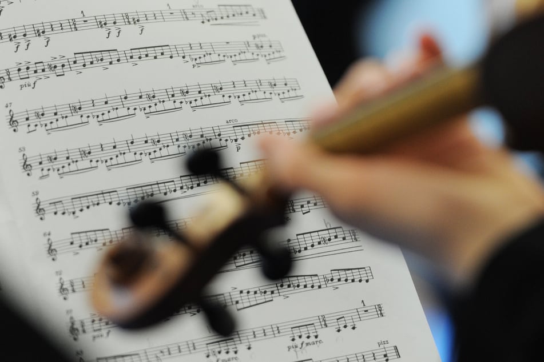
Operator: the depth at the violin tuning peg at [153, 218]?
Robot: About 0.415 m.
Operator: How far away does the violin pegbox sit from the point where this was shot?
Robot: About 0.412 m.
Operator: Depth-wise, which is further back, the spot at [231, 120] or the violin neck?
Robot: The spot at [231, 120].
Operator: Camera distance of the spot at [338, 164]?
Robot: About 0.343 m.
Operator: Please report the distance between the lens and the spot at [82, 166].
Robot: About 0.542 m.
Operator: What distance is the spot at [213, 265] from the camera at?
Robot: About 0.411 m.
Operator: Taking depth into account, what's the distance between the violin tuning peg at [153, 218] and the spot at [82, 166]?
Robot: About 0.145 m.
